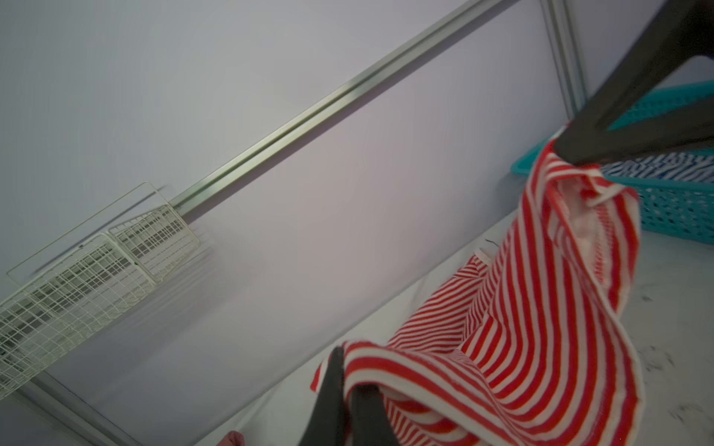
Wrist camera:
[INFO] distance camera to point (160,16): 37.9cm
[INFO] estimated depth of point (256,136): 44.5cm
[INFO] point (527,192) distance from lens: 16.0cm
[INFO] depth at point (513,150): 55.3cm
